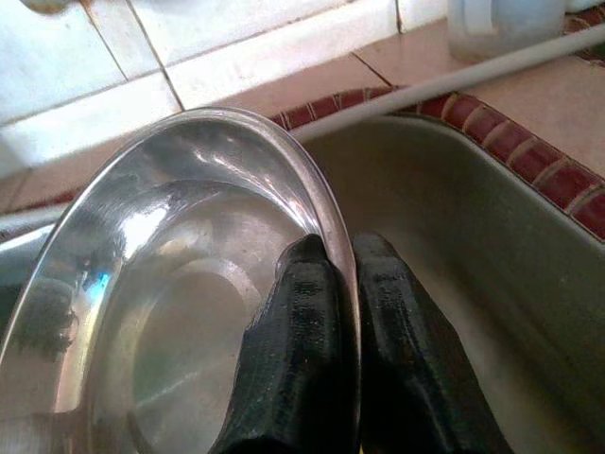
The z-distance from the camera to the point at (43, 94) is 28 cm.
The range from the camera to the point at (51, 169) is 30 cm.
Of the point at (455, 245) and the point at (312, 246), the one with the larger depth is the point at (455, 245).
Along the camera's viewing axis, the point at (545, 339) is 20 cm out.
